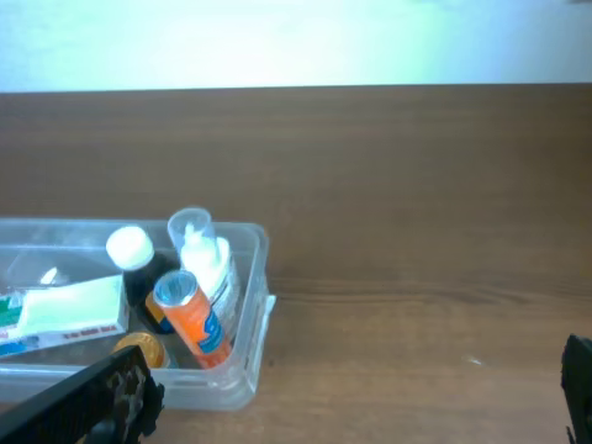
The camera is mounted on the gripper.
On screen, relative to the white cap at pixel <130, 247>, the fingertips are lower.
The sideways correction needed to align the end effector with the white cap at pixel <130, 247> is 16.1 cm left.
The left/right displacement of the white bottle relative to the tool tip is 9.8 cm left.
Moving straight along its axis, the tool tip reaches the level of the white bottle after 18.0 cm.
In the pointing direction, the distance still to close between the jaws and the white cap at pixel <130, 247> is 19.6 cm.
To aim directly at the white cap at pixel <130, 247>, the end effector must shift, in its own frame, down.
